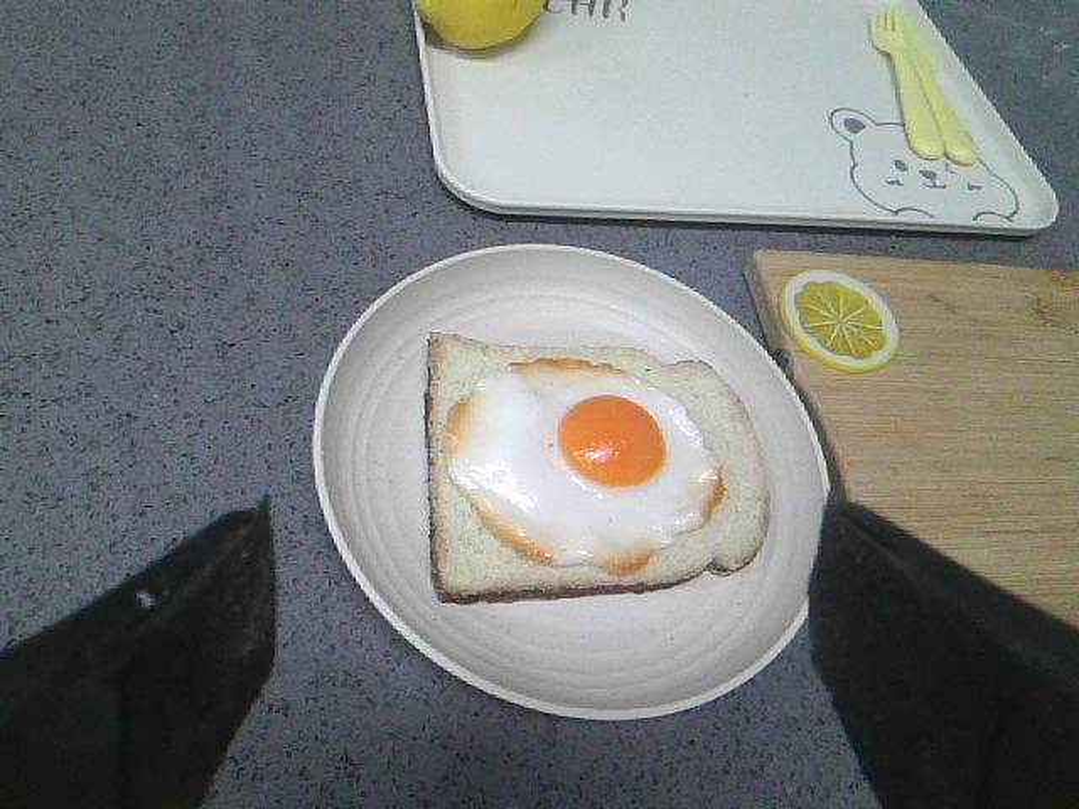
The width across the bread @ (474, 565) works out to 13.3 cm.
